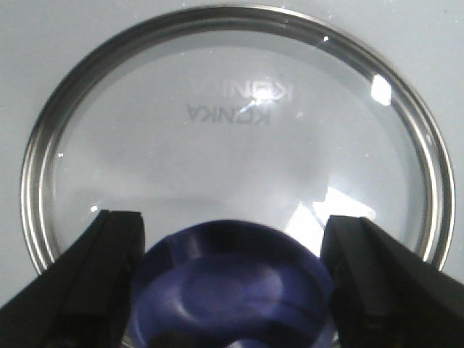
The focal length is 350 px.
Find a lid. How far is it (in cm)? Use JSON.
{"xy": [242, 112], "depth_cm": 14.5}
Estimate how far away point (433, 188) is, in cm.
14.5
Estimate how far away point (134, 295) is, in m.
0.098
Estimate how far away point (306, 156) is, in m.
0.149
